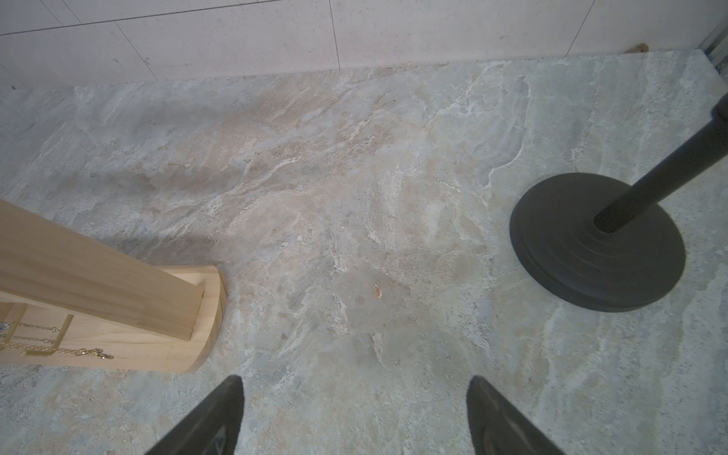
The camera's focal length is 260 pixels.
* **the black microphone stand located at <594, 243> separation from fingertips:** 0.22 m
